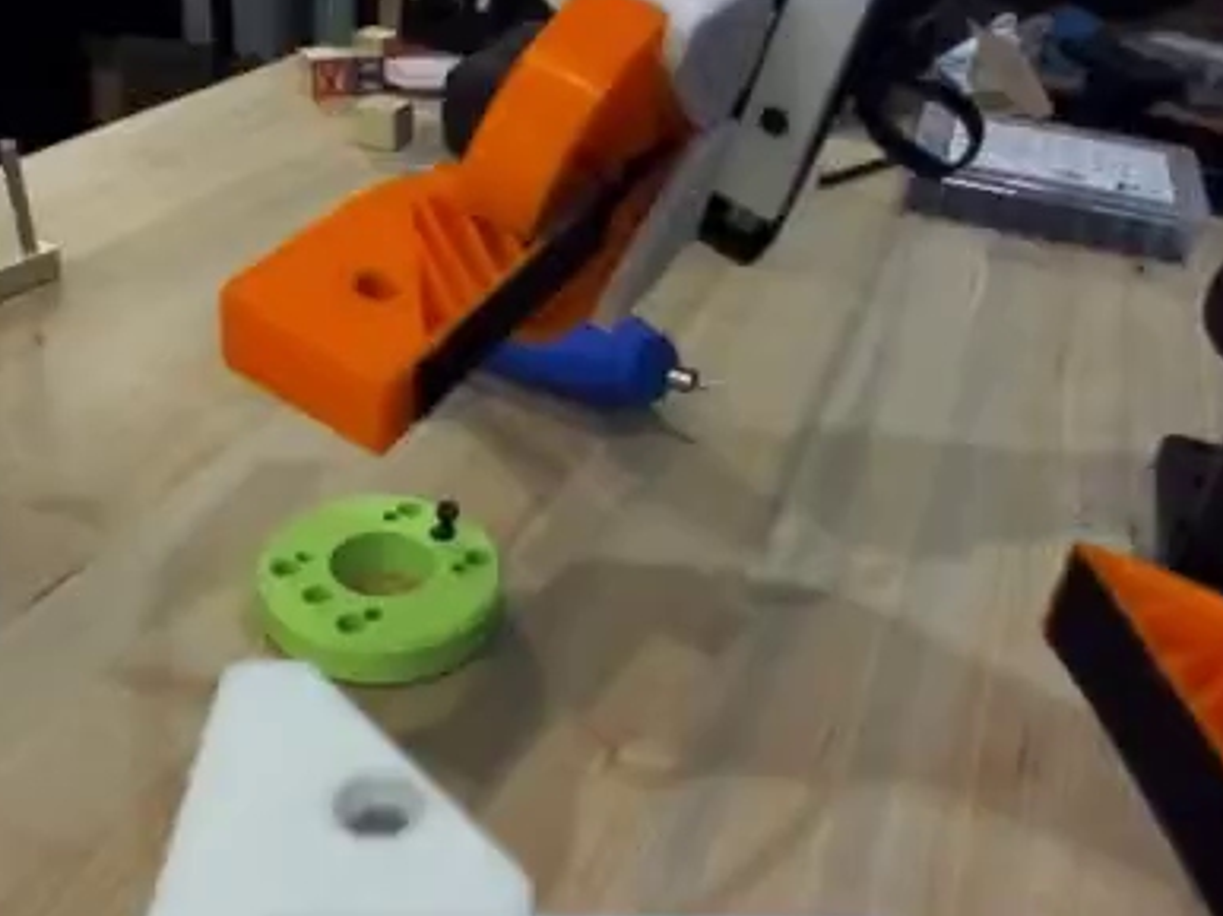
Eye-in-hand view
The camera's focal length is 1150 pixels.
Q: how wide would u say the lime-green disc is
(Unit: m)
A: 0.084 metres or so.
